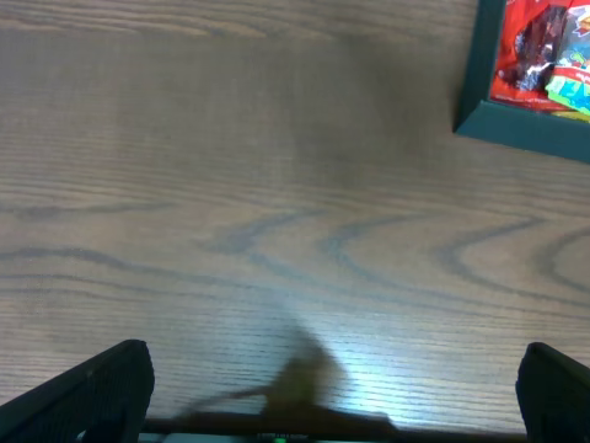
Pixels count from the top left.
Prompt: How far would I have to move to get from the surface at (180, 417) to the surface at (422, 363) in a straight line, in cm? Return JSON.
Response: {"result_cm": 23.1}

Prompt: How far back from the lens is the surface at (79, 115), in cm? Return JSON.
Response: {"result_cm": 42.7}

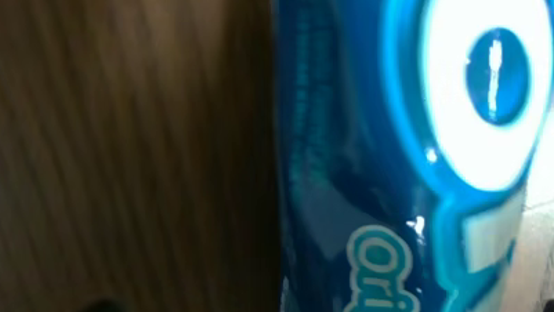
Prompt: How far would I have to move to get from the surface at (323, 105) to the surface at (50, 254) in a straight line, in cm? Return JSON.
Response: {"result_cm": 8.5}

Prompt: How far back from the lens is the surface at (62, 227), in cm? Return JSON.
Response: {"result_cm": 11.1}

